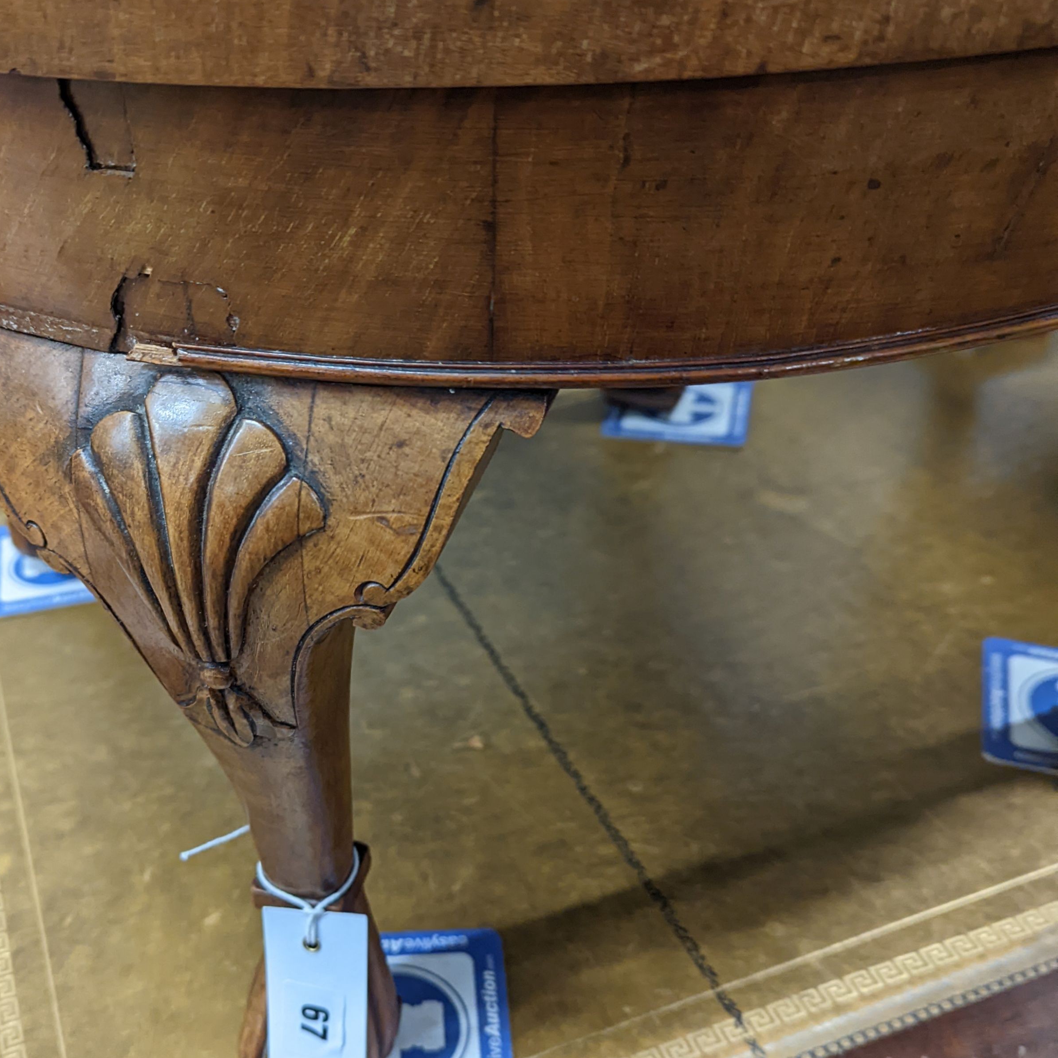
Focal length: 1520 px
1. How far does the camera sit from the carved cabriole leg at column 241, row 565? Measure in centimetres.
Somewhere near 46.1 centimetres.
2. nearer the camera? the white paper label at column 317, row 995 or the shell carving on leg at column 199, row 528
The shell carving on leg is in front.
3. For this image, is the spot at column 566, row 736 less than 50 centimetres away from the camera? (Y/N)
N
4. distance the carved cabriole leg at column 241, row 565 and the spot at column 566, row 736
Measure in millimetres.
Roughly 420 millimetres in a straight line.
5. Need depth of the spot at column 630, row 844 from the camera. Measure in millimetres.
Approximately 775 millimetres.
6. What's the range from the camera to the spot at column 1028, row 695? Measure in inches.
33.3 inches from the camera.
